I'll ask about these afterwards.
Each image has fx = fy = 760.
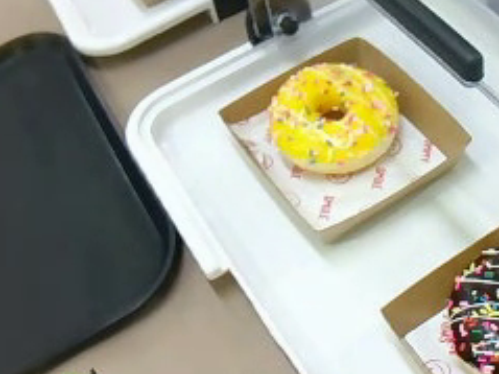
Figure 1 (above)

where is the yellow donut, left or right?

Right

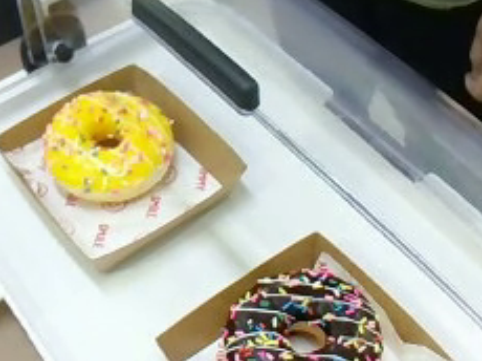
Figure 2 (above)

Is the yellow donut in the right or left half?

Left

